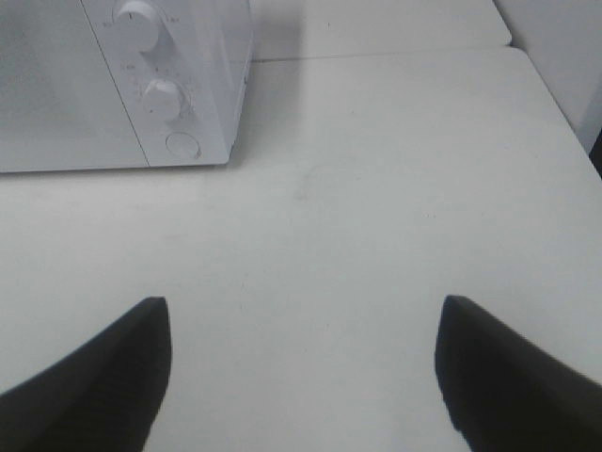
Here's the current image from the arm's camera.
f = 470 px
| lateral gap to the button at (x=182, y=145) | left: 12 centimeters |
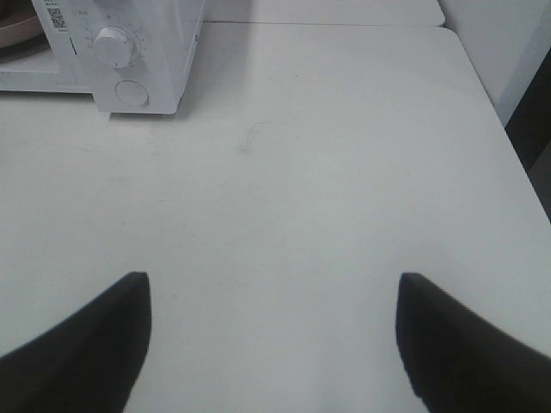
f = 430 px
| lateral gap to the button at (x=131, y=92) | left: 16 centimeters |
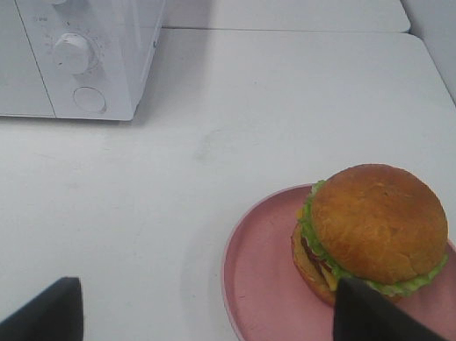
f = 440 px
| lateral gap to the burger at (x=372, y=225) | right: 12 centimeters |
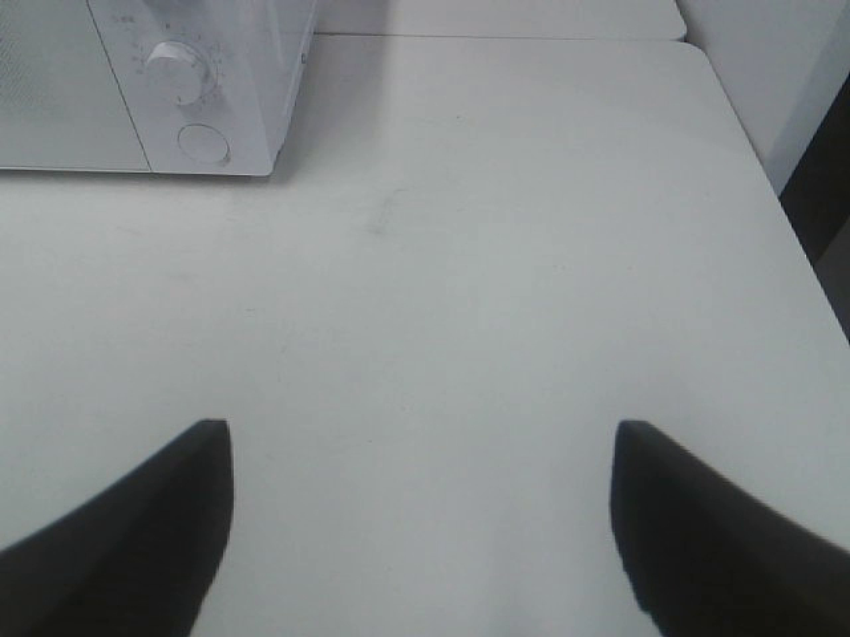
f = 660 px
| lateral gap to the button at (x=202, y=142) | left: 16 centimeters |
